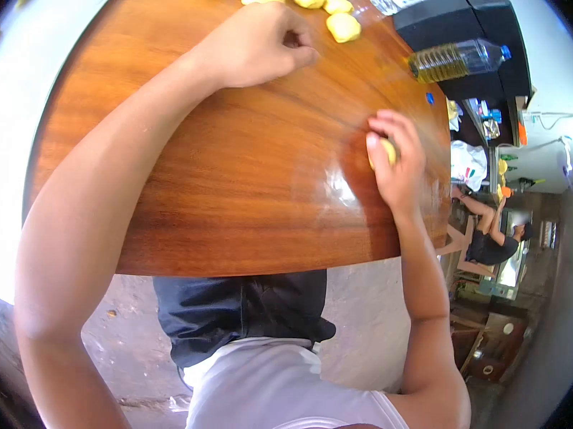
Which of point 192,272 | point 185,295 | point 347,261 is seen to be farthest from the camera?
point 185,295

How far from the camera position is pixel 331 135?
0.246 m

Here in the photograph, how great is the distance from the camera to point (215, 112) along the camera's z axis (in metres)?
0.175

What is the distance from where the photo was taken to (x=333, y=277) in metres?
1.247

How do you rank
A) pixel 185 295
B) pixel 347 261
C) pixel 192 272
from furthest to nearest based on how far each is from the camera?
pixel 185 295, pixel 347 261, pixel 192 272

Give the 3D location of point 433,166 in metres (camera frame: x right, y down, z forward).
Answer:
(0.335, -0.107, 0.411)

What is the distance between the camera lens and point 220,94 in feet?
0.575

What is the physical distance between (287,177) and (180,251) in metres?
0.125

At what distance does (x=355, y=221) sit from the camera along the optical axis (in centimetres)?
27.7

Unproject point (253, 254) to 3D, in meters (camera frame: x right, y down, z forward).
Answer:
(-0.031, 0.039, 0.209)

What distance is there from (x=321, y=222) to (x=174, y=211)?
15.6 cm

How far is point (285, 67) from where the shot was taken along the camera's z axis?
14.8 centimetres

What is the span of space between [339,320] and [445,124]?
1.315 meters

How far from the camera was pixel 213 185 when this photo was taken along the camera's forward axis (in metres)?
0.182

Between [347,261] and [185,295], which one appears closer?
[347,261]

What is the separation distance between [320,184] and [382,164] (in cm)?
8.6

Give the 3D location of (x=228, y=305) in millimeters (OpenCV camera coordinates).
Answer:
(-103, 163, 362)

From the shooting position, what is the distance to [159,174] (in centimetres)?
15.7

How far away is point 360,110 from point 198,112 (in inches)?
8.42

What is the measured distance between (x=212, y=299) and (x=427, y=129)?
0.555m

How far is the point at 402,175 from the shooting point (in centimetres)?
25.2
